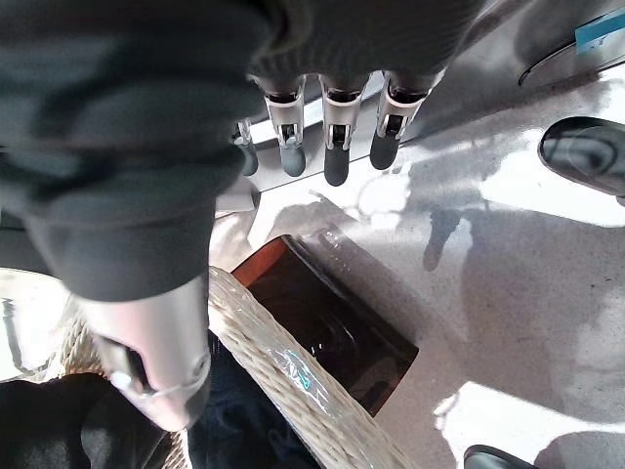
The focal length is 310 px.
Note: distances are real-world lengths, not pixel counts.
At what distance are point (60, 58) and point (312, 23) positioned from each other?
0.140 feet

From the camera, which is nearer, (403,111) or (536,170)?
(403,111)

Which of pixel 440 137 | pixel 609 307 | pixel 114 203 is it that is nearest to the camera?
pixel 114 203

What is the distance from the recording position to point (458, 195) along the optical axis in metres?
0.469

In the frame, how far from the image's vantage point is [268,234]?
0.706 metres

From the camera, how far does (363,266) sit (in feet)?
1.842

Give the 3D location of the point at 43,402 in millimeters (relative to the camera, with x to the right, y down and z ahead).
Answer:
(-184, 111, 223)

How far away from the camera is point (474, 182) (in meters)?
0.456

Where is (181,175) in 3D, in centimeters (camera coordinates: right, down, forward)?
(-2.0, -1.3, 5.3)

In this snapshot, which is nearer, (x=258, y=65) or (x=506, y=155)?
(x=258, y=65)

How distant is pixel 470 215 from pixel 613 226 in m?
0.157

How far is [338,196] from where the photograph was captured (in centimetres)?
59.0

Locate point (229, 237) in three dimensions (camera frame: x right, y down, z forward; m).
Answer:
(-0.170, -0.029, 0.781)

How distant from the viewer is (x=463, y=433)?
48.1 centimetres

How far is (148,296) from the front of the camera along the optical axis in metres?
0.060

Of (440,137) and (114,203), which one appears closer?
(114,203)

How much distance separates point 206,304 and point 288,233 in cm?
59.7

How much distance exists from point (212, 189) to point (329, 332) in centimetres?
47.4

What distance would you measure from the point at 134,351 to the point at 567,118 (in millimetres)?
517

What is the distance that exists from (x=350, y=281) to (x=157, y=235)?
541 millimetres

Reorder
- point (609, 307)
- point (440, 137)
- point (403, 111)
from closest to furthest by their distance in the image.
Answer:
point (403, 111) → point (609, 307) → point (440, 137)

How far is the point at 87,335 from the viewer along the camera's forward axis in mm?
272

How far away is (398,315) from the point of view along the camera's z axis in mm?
526
